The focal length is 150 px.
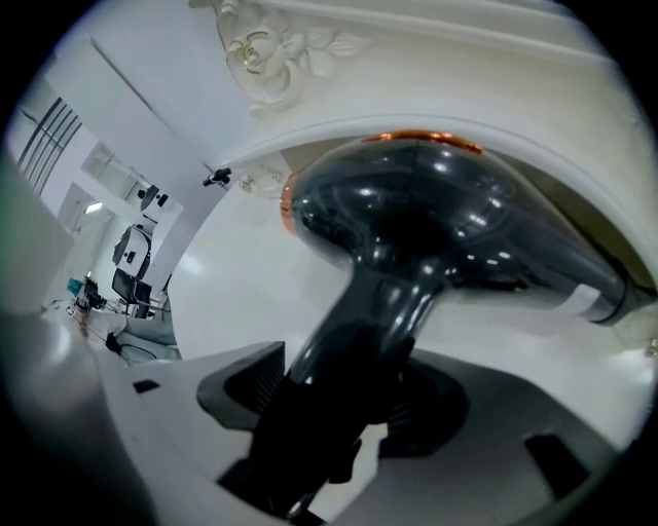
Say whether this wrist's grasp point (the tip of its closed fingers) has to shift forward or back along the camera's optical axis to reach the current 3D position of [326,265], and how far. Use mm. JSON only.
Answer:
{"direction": "forward", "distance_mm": 41}

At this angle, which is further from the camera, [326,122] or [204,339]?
[204,339]

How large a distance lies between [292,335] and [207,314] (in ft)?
0.511

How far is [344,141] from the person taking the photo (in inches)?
3.99

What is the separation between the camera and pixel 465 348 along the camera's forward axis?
0.083m

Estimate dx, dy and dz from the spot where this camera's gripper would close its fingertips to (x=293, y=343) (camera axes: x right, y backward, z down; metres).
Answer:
(-0.026, -0.021, 0.018)

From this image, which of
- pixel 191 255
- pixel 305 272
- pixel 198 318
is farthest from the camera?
pixel 191 255

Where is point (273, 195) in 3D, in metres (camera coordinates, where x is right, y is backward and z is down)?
(-0.087, -0.219, -0.105)

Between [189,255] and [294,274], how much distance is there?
0.322 m

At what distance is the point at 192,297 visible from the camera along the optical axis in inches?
8.60

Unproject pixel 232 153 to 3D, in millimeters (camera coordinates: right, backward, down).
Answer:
(-129, -159, -146)

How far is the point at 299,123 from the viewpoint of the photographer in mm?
102

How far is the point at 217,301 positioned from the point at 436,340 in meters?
0.254

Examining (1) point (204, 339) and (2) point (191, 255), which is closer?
(1) point (204, 339)

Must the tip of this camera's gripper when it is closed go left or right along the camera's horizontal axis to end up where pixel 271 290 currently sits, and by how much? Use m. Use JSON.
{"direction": "left", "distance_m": 0.056}

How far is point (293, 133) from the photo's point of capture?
100 millimetres

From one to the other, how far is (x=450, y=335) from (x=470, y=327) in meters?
0.017

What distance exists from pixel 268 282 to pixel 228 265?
0.314ft

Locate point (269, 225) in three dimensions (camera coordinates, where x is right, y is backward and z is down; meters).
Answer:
(-0.086, -0.208, -0.055)

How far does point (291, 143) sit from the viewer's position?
108 mm

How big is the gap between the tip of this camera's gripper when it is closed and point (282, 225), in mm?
149

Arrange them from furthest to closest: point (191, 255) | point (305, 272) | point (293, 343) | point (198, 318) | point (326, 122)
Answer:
point (191, 255) → point (198, 318) → point (305, 272) → point (293, 343) → point (326, 122)

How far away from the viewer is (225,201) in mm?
320

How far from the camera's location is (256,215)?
0.767ft

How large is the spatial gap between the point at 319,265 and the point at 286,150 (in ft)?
0.433

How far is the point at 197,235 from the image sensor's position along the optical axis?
1.022 feet

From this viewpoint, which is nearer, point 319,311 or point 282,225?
point 319,311
